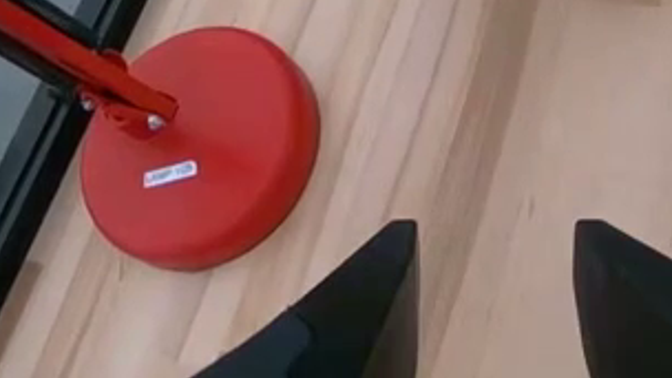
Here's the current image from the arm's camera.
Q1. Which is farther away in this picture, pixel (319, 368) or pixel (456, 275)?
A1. pixel (456, 275)

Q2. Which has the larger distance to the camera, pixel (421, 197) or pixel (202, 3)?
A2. pixel (202, 3)

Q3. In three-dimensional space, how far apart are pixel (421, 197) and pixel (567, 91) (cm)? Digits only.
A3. 9.7

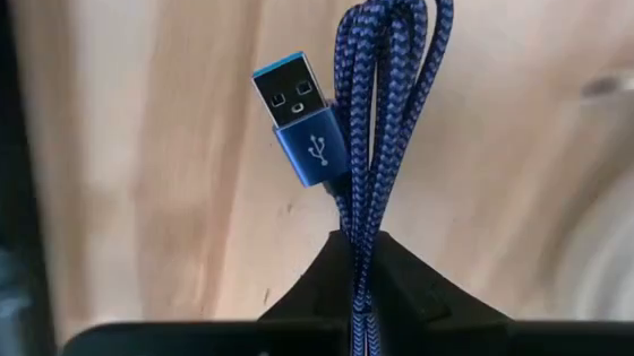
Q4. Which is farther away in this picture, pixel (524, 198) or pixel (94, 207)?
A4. pixel (94, 207)

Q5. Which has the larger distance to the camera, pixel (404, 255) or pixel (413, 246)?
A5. pixel (413, 246)

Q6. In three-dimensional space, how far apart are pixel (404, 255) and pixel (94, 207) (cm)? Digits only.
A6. 11.3

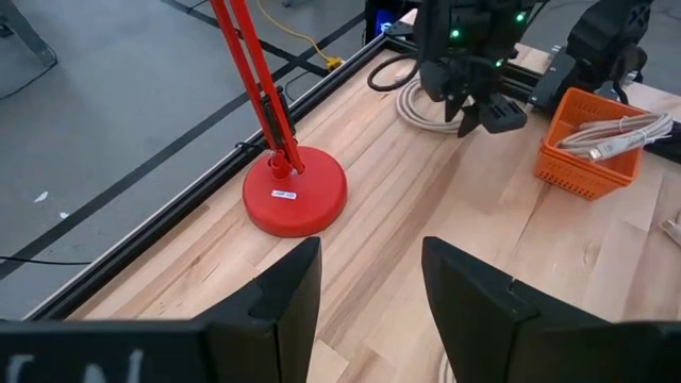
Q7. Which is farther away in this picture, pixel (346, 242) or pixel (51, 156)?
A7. pixel (51, 156)

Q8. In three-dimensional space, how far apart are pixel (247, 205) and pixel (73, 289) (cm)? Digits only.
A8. 22.3

